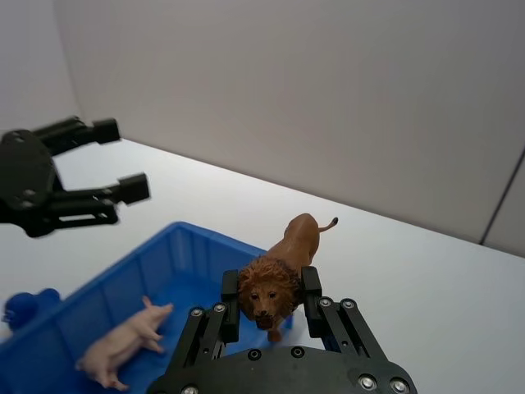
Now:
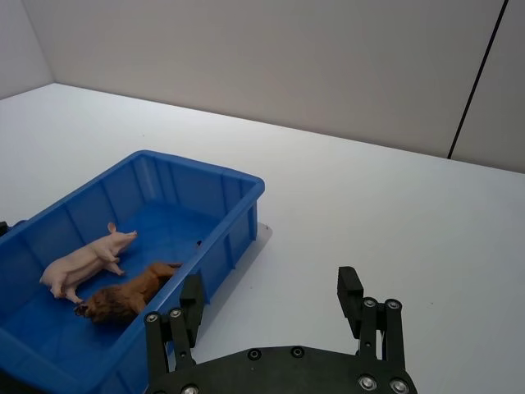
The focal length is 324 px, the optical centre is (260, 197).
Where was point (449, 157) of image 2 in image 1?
[481, 243]
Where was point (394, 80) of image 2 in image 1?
[428, 164]
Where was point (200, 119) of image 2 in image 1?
[227, 179]
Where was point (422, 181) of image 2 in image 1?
[457, 270]
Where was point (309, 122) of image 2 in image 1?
[337, 193]
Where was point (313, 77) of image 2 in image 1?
[346, 152]
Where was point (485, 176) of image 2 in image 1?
[521, 268]
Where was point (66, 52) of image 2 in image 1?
[99, 100]
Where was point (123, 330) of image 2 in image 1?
out of view
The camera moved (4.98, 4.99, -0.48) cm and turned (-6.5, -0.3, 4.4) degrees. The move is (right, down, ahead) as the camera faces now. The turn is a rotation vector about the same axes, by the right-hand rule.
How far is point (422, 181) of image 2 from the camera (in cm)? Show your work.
Same point in image 1: (457, 270)
Lens distortion: small
Corrected for the turn = (457, 270) rotated by (6.5, 0.3, -4.4) degrees = (460, 217)
Shift in x = 460 - 422 = 38 px
Pixels from centre = 460 - 260 = 200 px
Depth = (focal length · move right - pixels from centre · move ahead) / shift = (324 · 4.98 - 200 · (-0.48)) / 38 = (1613.52 - (-96)) / 38 = 1709.52 / 38 = 45.0 cm
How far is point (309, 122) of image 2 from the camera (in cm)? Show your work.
Same point in image 1: (337, 193)
Lens distortion: small
Corrected for the turn = (337, 193) rotated by (6.5, 0.3, -4.4) degrees = (338, 150)
Shift in x = 338 - 309 = 29 px
Pixels from centre = 338 - 260 = 78 px
Depth = (focal length · move right - pixels from centre · move ahead) / shift = (324 · 4.98 - 78 · (-0.48)) / 29 = (1613.52 - (-37.44)) / 29 = 1650.96 / 29 = 56.9 cm
